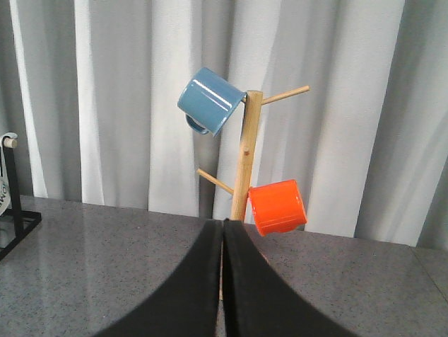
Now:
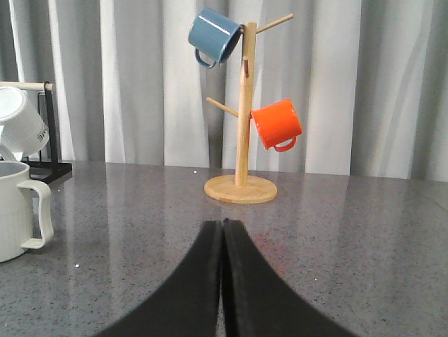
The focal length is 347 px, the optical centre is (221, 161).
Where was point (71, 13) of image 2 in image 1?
[40, 34]
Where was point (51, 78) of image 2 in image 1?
[19, 105]
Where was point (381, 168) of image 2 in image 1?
[389, 233]
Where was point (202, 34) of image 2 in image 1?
[196, 102]
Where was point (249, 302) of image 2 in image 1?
on the gripper
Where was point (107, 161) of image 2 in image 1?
[84, 201]
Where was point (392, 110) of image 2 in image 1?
[410, 176]
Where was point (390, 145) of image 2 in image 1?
[402, 212]
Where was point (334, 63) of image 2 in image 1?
[350, 121]
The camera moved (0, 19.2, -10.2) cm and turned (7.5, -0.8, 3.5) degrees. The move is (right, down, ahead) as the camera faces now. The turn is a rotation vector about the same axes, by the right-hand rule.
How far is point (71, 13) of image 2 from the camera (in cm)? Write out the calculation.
In image 1: (40, 34)
Lens distortion: small
Corrected for the turn = (40, 34) rotated by (-7.5, 0.8, -3.5) degrees = (47, 95)
Parallax in y = 95 - 13 = 82 px
Pixels from centre = 95 - 161 = -66 px
Depth = (focal length * move down - pixels from centre * move ahead) / parallax = (347 * 19.2 - (-66) * (-10.2)) / 82 = (6662.4 - 673.2) / 82 = 5989.2 / 82 = 73.0 cm
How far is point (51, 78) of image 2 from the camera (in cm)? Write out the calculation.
In image 1: (19, 105)
Lens distortion: small
Corrected for the turn = (19, 105) rotated by (-7.5, 0.8, -3.5) degrees = (26, 163)
Parallax in y = 163 - 78 = 85 px
Pixels from centre = 163 - 161 = 2 px
Depth = (focal length * move down - pixels from centre * move ahead) / parallax = (347 * 19.2 - 2 * (-10.2)) / 85 = (6662.4 - (-20.4)) / 85 = 6682.8 / 85 = 78.6 cm
